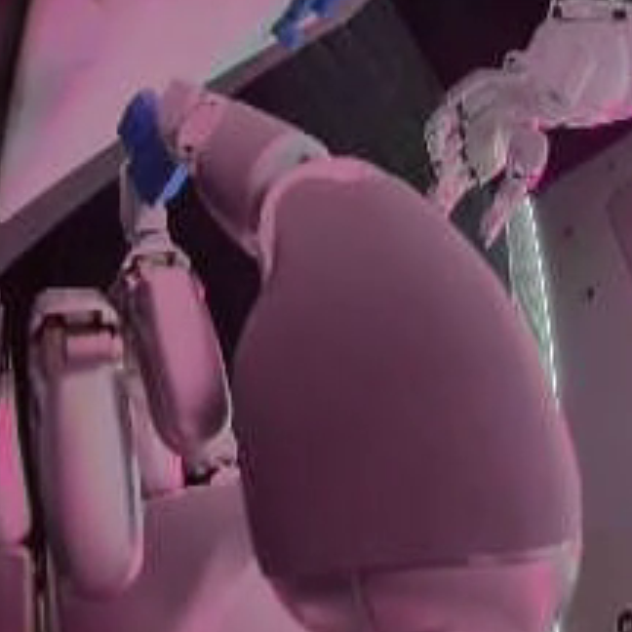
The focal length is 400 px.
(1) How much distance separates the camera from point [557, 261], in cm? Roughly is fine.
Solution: Close to 237 cm.
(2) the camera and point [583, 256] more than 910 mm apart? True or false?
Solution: True
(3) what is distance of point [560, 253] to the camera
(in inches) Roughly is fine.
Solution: Somewhere near 95 in.
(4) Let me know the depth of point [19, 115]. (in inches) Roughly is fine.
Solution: 4 in from the camera.
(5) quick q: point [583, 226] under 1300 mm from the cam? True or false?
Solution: False
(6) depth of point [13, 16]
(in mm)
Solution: Maybe 65 mm.
